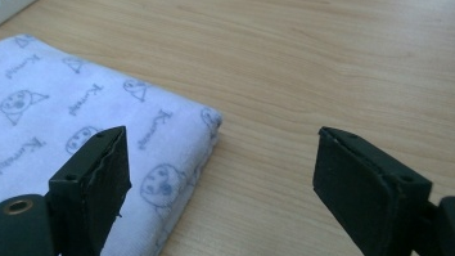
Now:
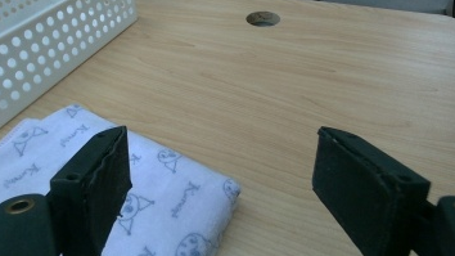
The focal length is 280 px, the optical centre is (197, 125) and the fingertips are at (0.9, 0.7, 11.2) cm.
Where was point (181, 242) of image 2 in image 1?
[148, 175]
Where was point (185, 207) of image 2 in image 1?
[155, 137]
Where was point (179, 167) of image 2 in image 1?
[148, 96]
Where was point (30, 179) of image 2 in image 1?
out of view
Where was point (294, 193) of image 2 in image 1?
[284, 127]
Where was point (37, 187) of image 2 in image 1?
out of view
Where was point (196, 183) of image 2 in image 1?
[168, 110]
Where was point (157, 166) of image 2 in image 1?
[122, 95]
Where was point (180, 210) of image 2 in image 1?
[148, 141]
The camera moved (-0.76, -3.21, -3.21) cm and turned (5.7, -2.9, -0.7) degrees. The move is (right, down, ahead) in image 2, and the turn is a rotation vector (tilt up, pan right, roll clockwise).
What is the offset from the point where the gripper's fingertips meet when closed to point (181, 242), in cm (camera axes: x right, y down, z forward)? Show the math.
Match in image 1: (148, 175)
Lens distortion: small
Corrected for the turn = (148, 175) rotated by (-5.7, 2.9, 0.7) degrees = (161, 203)
Parallax in y = 203 - 242 = -39 px
Pixels from centre = 203 - 125 = 78 px
Depth = (focal length * move down - pixels from centre * move ahead) / parallax = (280 * (-3.21) - 78 * (-3.21)) / (-39) = (-898.8 - (-250.38)) / (-39) = -648.42 / (-39) = 16.6 cm
Right of the camera = (x - centre x) * depth / focal length = (181 - 197) * 16.6 / 280 = -0.9 cm
Down from the camera = (y - centre y) * depth / focal length = (242 - 125) * 16.6 / 280 = 6.9 cm
From the fingertips = (right, down, depth) - fingertips = (-0.9, 6.9, 16.6) - (0.9, 0.7, 11.2) = (-1.8, 6.2, 5.4) cm
Between the fingers? no
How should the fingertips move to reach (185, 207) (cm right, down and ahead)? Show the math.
Match in image 1: (155, 137)
Lens distortion: small
Corrected for the turn = (155, 137) rotated by (-5.7, 2.9, 0.7) degrees = (169, 165)
Parallax in y = 165 - 207 = -42 px
Pixels from centre = 165 - 125 = 40 px
Depth = (focal length * move down - pixels from centre * move ahead) / parallax = (280 * (-3.21) - 40 * (-3.21)) / (-42) = (-898.8 - (-128.4)) / (-42) = -770.4 / (-42) = 18.3 cm
Right of the camera = (x - centre x) * depth / focal length = (185 - 197) * 18.3 / 280 = -0.8 cm
Down from the camera = (y - centre y) * depth / focal length = (207 - 125) * 18.3 / 280 = 5.4 cm
From the fingertips = (right, down, depth) - fingertips = (-0.8, 5.4, 18.3) - (0.9, 0.7, 11.2) = (-1.7, 4.7, 7.1) cm
Between the fingers? no
